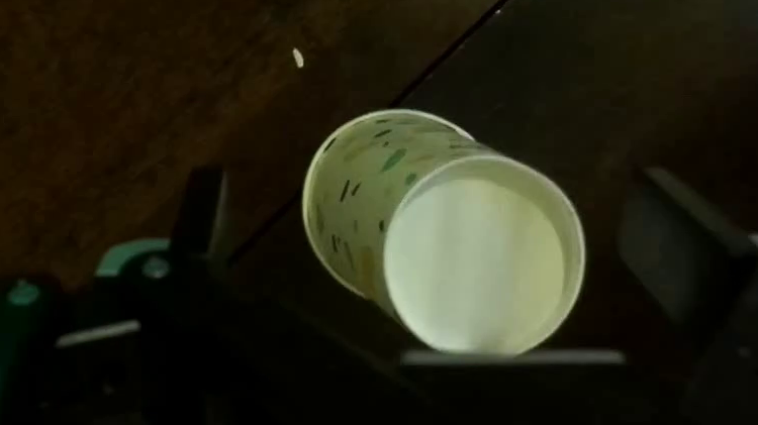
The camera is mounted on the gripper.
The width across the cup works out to 56 millimetres.
